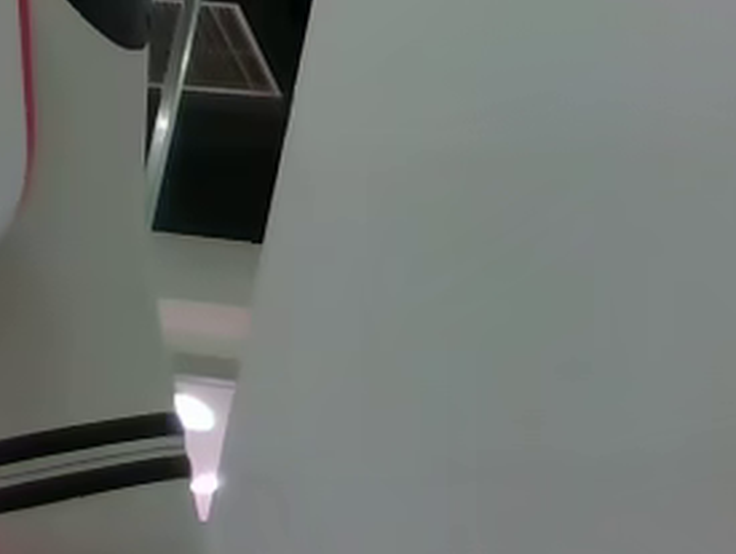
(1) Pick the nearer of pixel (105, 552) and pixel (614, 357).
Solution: pixel (105, 552)
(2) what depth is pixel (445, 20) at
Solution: 0.871m
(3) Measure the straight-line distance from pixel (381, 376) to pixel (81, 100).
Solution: 0.413m
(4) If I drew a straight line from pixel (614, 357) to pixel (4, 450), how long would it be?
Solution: 0.426m
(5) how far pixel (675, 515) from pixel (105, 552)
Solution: 0.401m
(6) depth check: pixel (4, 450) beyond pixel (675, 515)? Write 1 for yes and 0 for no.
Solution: 0
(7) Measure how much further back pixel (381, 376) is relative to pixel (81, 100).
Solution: 0.394m
